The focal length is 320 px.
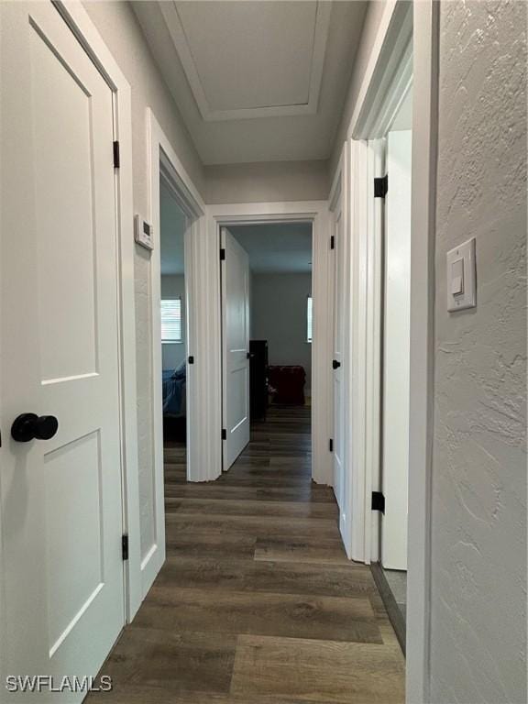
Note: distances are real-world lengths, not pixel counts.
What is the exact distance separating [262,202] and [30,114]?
1873 mm

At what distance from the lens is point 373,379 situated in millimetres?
1529

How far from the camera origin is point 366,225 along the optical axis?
1.53 m

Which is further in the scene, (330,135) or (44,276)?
(330,135)

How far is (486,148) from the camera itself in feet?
1.71

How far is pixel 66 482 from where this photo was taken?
931 millimetres

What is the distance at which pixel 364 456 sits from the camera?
1.54 metres

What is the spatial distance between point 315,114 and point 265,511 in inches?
98.3

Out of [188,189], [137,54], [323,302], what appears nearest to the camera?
[137,54]

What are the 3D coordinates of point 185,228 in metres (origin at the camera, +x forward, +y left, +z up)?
(2.45, 0.60, 0.95)

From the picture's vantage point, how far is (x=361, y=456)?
155 cm

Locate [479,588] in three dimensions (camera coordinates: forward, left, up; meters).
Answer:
(0.53, -0.36, -0.40)

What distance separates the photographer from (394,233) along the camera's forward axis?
4.89 ft

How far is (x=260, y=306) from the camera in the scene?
6434mm

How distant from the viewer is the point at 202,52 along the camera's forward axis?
4.95 feet

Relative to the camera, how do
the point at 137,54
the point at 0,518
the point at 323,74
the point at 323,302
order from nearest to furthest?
the point at 0,518, the point at 137,54, the point at 323,74, the point at 323,302

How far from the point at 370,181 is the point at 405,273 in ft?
1.55

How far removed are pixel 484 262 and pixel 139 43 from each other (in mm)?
1725

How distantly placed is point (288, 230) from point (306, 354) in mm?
2968

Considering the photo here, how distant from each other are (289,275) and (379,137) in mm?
4884

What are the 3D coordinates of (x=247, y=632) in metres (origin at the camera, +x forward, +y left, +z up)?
(1.19, 0.06, -1.05)

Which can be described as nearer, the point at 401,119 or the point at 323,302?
the point at 401,119

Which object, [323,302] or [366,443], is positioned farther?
[323,302]
